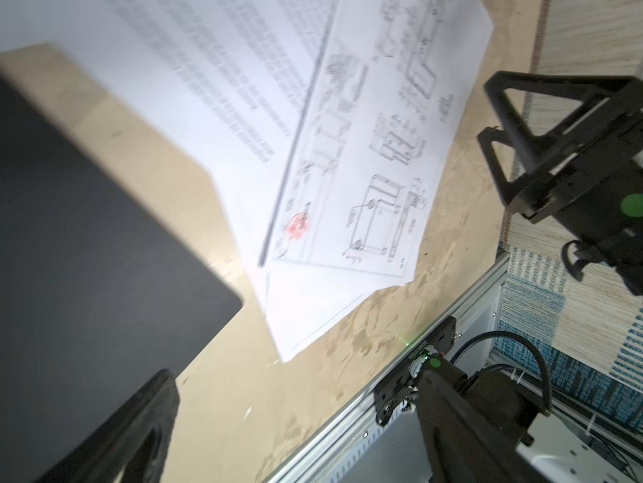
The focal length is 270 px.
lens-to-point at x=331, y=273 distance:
27 centimetres
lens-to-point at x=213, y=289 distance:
20 centimetres
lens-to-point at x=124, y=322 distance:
17 centimetres
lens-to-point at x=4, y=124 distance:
11 centimetres
